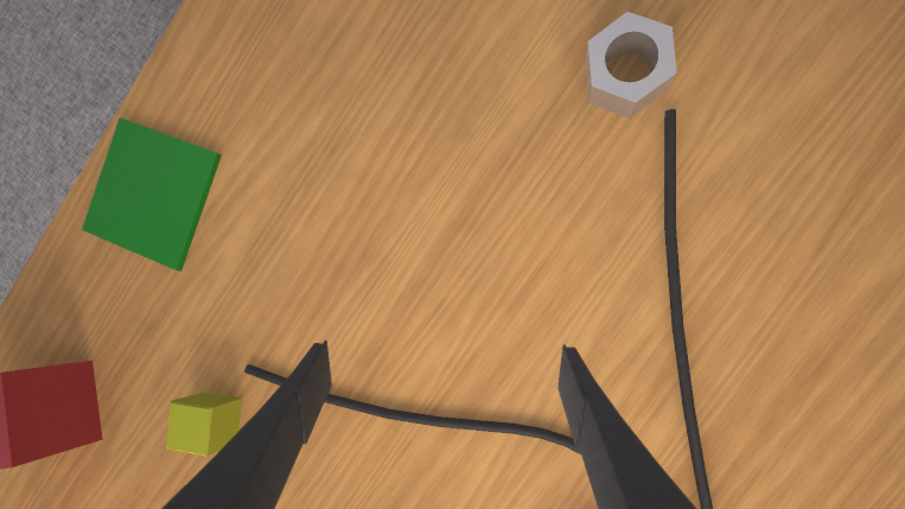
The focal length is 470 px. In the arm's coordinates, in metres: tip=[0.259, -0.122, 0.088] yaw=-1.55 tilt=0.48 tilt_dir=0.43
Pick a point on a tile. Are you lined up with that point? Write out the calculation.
Tile: at (151, 193)
Where the gripper would land: (491, 338)
Error right in the image ≈ -0.212 m
Error up in the image ≈ 0.081 m
Image right, in the arm's axes = (cos(yaw), sin(yaw)) = (cos(-1.55), sin(-1.55)) = (0.021, -1.000)
Image up, in the arm's axes = (-sin(yaw), cos(yaw)) = (1.000, 0.021)
Move = error right × image right + error up × image up = -0.212 × (0.021, -1.000) + 0.081 × (1.000, 0.021) = (0.077, 0.214) m
Goal = tip + move = (0.259, -0.122) + (0.077, 0.214) = (0.336, 0.092) m
Length of the move = √(0.077² + 0.214²) = 0.227 m
Lined up (within 0.02 m)? 0.227 ≥ 0.02, so no
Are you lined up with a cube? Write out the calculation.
Cube: at (29, 415)
Where the gripper would land: (491, 338)
Error right in the image ≈ -0.251 m
Error up in the image ≈ -0.048 m
Image right, in the arm's axes = (cos(yaw), sin(yaw)) = (cos(-1.55), sin(-1.55)) = (0.021, -1.000)
Image up, in the arm's axes = (-sin(yaw), cos(yaw)) = (1.000, 0.021)
Move = error right × image right + error up × image up = -0.251 × (0.021, -1.000) + (-0.048) × (1.000, 0.021) = (-0.053, 0.250) m
Goal = tip + move = (0.259, -0.122) + (-0.053, 0.250) = (0.206, 0.128) m
Length of the move = √((-0.053)² + 0.250²) = 0.256 m
Lined up (within 0.02 m)? 0.256 ≥ 0.02, so no
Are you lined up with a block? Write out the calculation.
Block: at (203, 422)
Where the gripper would land: (491, 338)
Error right in the image ≈ -0.152 m
Error up in the image ≈ -0.049 m
Image right, in the arm's axes = (cos(yaw), sin(yaw)) = (cos(-1.55), sin(-1.55)) = (0.021, -1.000)
Image up, in the arm's axes = (-sin(yaw), cos(yaw)) = (1.000, 0.021)
Move = error right × image right + error up × image up = -0.152 × (0.021, -1.000) + (-0.049) × (1.000, 0.021) = (-0.052, 0.151) m
Goal = tip + move = (0.259, -0.122) + (-0.052, 0.151) = (0.207, 0.029) m
Length of the move = √((-0.052)² + 0.151²) = 0.160 m
Lined up (within 0.02 m)? 0.160 ≥ 0.02, so no
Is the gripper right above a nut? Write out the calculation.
Nut: at (639, 44)
Where the gripper would land: (491, 338)
Error right in the image ≈ 0.073 m
Error up in the image ≈ 0.148 m
Image right, in the arm's axes = (cos(yaw), sin(yaw)) = (cos(-1.55), sin(-1.55)) = (0.021, -1.000)
Image up, in the arm's axes = (-sin(yaw), cos(yaw)) = (1.000, 0.021)
Move = error right × image right + error up × image up = 0.073 × (0.021, -1.000) + 0.148 × (1.000, 0.021) = (0.150, -0.070) m
Goal = tip + move = (0.259, -0.122) + (0.150, -0.070) = (0.409, -0.192) m
Length of the move = √(0.150² + (-0.070)²) = 0.166 m
Lined up (within 0.02 m)? 0.166 ≥ 0.02, so no
